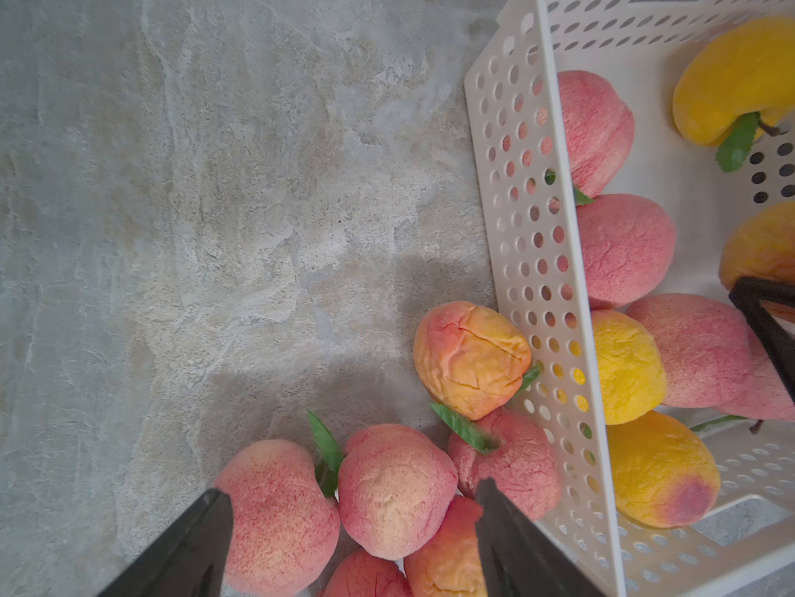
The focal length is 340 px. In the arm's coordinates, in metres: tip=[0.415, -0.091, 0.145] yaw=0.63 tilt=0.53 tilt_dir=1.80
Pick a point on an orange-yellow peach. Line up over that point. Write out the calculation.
Orange-yellow peach: at (471, 351)
Where the gripper would land: (313, 392)
Gap right in the picture: about 0.084 m
Gap up in the picture: about 0.029 m
Picture right, in the arm's axes = (cos(yaw), sin(yaw)) = (cos(0.63), sin(0.63)) = (0.808, 0.589)
Picture up, in the arm's axes = (-sin(yaw), cos(yaw)) = (-0.589, 0.808)
Move = gap right * picture right + gap up * picture up = 0.084 * (0.808, 0.589) + 0.029 * (-0.589, 0.808) = (0.051, 0.073) m
New position = tip + move = (0.415, -0.091) + (0.051, 0.073) = (0.466, -0.018) m
Distance to move = sqrt(0.051^2 + 0.073^2) = 0.089 m
Lined up before moving (within 0.02 m)? 0.089 >= 0.02, so no
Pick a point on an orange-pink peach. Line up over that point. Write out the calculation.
Orange-pink peach: at (397, 474)
Where the gripper would land: (313, 392)
Gap right in the picture: about 0.037 m
Gap up in the picture: about -0.028 m
Picture right, in the arm's axes = (cos(yaw), sin(yaw)) = (cos(0.63), sin(0.63)) = (0.808, 0.589)
Picture up, in the arm's axes = (-sin(yaw), cos(yaw)) = (-0.589, 0.808)
Move = gap right * picture right + gap up * picture up = 0.037 * (0.808, 0.589) + (-0.028) * (-0.589, 0.808) = (0.046, -0.001) m
New position = tip + move = (0.415, -0.091) + (0.046, -0.001) = (0.461, -0.092) m
Distance to move = sqrt(0.046^2 + (-0.001)^2) = 0.046 m
Lined up before moving (within 0.02 m)? 0.046 >= 0.02, so no
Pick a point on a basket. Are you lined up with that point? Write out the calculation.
Basket: at (655, 556)
Where the gripper would land: (313, 392)
Gap right in the picture: about 0.201 m
Gap up in the picture: about -0.088 m
Picture right, in the arm's axes = (cos(yaw), sin(yaw)) = (cos(0.63), sin(0.63)) = (0.808, 0.589)
Picture up, in the arm's axes = (-sin(yaw), cos(yaw)) = (-0.589, 0.808)
Move = gap right * picture right + gap up * picture up = 0.201 * (0.808, 0.589) + (-0.088) * (-0.589, 0.808) = (0.214, 0.047) m
New position = tip + move = (0.415, -0.091) + (0.214, 0.047) = (0.629, -0.044) m
Distance to move = sqrt(0.214^2 + 0.047^2) = 0.219 m
Lined up (within 0.02 m)? 0.219 >= 0.02, so no
